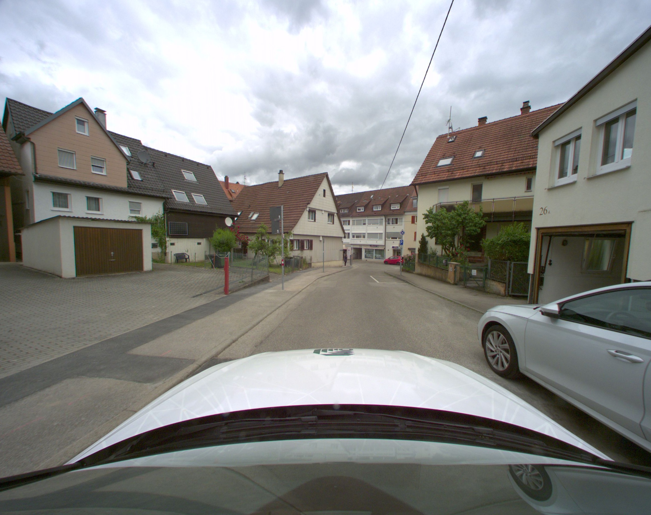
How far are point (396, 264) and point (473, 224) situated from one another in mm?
28345

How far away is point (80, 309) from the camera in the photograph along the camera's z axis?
6.14 metres

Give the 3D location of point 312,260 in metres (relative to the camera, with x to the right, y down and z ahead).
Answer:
(-1.89, 0.42, 25.59)

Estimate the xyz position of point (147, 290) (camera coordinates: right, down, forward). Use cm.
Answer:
(-662, 121, 884)

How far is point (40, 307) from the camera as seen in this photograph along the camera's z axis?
6277mm

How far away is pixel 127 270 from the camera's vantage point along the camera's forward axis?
39.0 feet

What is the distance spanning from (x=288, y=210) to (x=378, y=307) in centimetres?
1957

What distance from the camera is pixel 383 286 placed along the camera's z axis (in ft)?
42.5

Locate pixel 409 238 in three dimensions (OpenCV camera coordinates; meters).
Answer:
(14.27, -3.10, 43.90)

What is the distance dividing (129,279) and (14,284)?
3229mm

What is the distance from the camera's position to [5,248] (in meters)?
13.2

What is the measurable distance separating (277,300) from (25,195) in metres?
18.7

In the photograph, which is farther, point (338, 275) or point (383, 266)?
point (383, 266)

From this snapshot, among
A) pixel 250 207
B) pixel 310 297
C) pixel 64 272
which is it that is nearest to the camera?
pixel 310 297

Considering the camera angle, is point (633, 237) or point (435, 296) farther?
point (435, 296)

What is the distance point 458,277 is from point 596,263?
591 cm

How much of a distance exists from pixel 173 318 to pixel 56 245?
30.2 ft

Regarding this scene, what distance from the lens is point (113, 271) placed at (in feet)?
37.4

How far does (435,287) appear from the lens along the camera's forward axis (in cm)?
1280

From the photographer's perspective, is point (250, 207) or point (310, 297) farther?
point (250, 207)

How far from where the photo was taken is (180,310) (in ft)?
20.4

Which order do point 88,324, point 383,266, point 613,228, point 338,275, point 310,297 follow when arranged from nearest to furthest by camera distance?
1. point 88,324
2. point 613,228
3. point 310,297
4. point 338,275
5. point 383,266

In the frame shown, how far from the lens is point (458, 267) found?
13.6 metres
